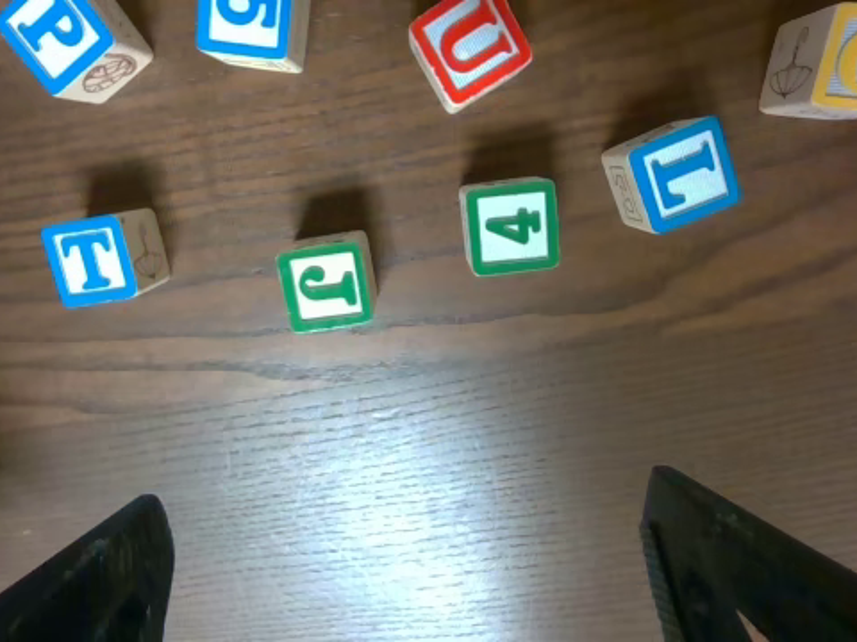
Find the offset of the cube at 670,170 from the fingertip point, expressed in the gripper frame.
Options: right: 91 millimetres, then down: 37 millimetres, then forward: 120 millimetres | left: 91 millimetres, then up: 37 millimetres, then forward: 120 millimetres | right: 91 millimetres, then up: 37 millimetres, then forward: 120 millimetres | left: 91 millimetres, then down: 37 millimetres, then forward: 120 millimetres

right: 91 millimetres, then up: 37 millimetres, then forward: 120 millimetres

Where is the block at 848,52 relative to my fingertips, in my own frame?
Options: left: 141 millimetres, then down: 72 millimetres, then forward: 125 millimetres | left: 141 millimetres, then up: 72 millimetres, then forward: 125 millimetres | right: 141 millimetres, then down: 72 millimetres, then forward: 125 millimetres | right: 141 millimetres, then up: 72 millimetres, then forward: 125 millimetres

right: 141 millimetres, then up: 72 millimetres, then forward: 125 millimetres

